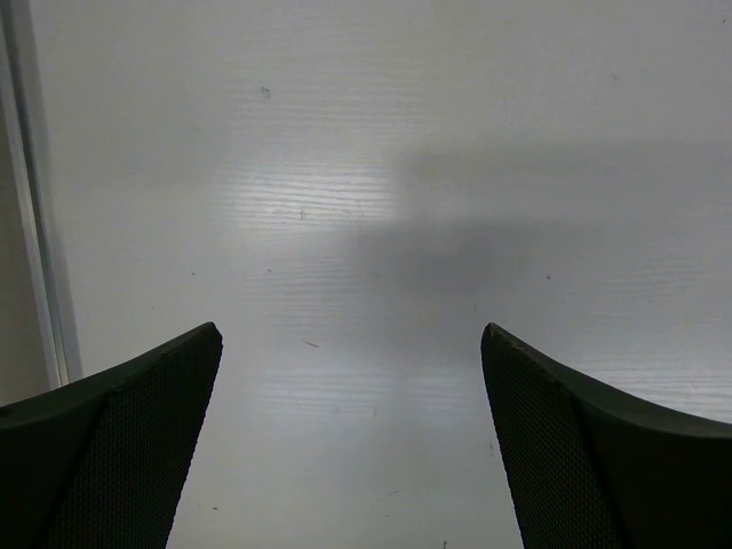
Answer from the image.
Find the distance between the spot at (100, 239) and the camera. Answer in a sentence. That's 31.4 centimetres.
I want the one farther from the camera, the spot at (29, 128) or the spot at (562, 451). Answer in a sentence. It's the spot at (29, 128).
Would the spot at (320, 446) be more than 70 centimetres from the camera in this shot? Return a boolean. false
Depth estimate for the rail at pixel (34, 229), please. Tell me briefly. 32.4 centimetres.
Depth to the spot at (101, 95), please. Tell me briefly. Roughly 29.6 centimetres.
